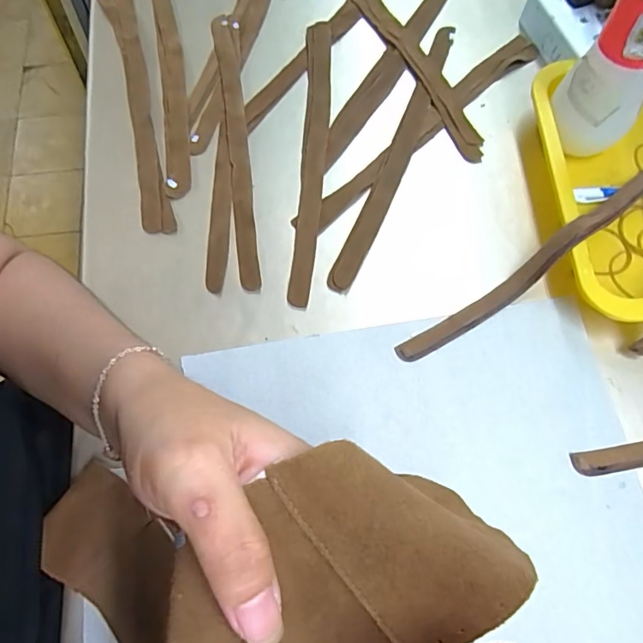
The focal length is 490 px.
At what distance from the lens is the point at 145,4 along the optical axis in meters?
0.53

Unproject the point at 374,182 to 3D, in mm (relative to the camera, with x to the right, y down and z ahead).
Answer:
(49, -127, 447)

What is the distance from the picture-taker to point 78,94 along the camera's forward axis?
4.502 feet

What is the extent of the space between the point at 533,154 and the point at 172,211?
343 millimetres

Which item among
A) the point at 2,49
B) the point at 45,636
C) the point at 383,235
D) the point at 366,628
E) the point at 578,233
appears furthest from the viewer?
the point at 2,49

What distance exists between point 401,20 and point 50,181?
44.82 inches

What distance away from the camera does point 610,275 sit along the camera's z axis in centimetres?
41.0

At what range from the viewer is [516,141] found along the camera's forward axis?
471 millimetres

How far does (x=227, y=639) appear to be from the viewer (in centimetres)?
15.6

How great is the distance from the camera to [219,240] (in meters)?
0.43

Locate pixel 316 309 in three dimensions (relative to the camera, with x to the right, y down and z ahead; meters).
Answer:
(-0.004, -0.010, 0.408)

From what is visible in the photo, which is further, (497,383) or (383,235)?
(383,235)

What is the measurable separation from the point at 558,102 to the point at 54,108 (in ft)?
4.59

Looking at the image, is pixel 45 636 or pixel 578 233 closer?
pixel 45 636

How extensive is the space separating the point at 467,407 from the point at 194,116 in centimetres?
36.7

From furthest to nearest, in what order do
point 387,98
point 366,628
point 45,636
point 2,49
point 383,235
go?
point 2,49 > point 387,98 > point 383,235 > point 45,636 > point 366,628

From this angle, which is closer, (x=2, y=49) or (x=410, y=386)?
(x=410, y=386)

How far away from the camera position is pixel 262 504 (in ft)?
0.52

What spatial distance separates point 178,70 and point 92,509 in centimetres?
41.4

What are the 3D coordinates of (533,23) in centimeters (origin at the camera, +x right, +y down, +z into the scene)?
(21.5, -30.1, 49.2)

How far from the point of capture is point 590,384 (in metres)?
0.38

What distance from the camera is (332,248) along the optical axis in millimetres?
423
